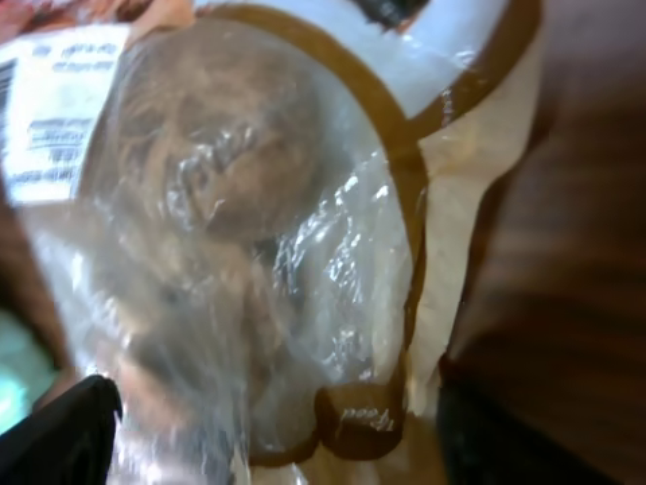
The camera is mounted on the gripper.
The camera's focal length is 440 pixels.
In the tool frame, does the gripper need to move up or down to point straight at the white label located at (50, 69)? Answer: up
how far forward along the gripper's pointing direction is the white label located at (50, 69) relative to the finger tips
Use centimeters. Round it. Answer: 3 cm
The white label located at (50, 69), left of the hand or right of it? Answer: left
